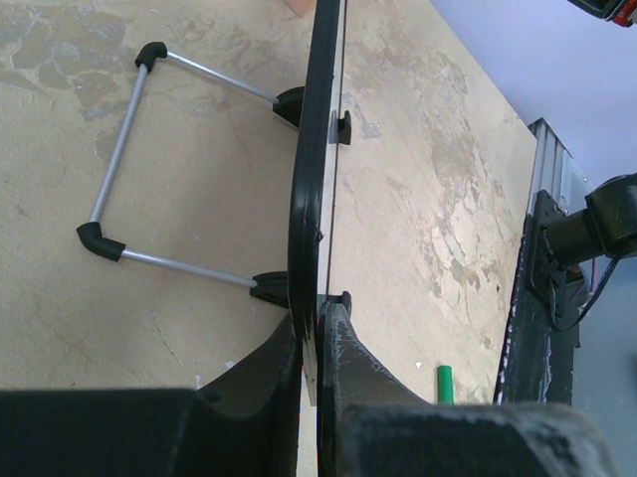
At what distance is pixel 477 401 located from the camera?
0.37m

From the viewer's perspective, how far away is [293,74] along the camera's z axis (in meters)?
0.39

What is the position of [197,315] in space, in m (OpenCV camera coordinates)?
(-0.070, 0.045, 0.254)

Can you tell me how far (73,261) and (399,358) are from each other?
235mm

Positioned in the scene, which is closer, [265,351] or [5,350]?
[265,351]

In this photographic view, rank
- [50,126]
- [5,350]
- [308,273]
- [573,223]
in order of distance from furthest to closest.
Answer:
[573,223]
[50,126]
[5,350]
[308,273]

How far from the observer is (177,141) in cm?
29.0

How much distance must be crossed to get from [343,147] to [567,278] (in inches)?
14.65

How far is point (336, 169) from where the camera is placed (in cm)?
37.4

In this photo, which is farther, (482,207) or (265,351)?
(482,207)

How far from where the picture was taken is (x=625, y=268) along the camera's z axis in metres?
0.71

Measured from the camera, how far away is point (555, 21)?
0.63 m

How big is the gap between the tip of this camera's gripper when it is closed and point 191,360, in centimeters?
12.5

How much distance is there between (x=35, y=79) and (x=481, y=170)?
46.9 centimetres

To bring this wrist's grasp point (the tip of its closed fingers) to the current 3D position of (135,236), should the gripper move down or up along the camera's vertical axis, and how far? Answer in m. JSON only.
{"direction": "up", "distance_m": 0.028}

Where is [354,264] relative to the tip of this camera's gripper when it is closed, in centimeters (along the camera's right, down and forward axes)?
(2.9, -0.5, 19.6)

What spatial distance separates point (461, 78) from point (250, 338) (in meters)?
0.52

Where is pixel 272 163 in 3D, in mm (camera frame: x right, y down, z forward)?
(-35, -58, 333)

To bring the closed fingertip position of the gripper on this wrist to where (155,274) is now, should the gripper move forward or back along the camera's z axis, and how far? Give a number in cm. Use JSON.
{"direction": "forward", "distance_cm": 10.1}

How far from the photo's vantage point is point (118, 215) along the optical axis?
0.817 ft

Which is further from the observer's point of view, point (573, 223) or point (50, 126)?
point (573, 223)

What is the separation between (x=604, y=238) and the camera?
0.47m

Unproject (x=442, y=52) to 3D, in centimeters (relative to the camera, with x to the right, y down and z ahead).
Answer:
(17.7, -26.6, 60.1)

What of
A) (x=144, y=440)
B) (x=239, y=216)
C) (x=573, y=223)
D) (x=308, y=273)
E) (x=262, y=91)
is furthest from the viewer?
(x=573, y=223)

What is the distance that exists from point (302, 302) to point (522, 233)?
529mm

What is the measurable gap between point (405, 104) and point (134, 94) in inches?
11.96

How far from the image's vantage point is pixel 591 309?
22.47 inches
